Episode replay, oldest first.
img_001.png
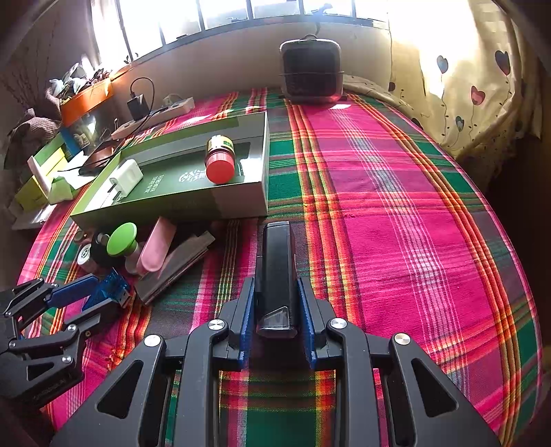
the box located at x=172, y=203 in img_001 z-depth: 15.7 centimeters
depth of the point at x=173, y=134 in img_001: 25.0 centimeters
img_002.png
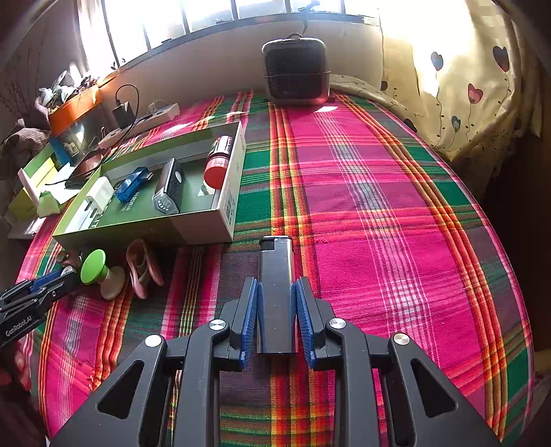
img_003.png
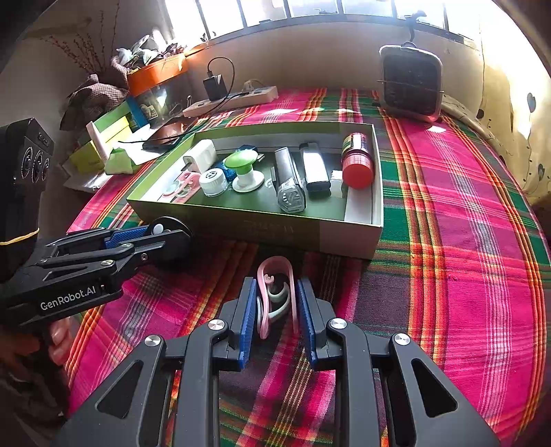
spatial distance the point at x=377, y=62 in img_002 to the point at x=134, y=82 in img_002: 71.1 centimeters
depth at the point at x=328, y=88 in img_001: 31.5 centimeters
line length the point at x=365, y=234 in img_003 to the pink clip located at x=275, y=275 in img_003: 5.9 centimeters
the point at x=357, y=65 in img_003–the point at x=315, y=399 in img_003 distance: 61.7 centimeters
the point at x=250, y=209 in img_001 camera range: 16.5 centimeters
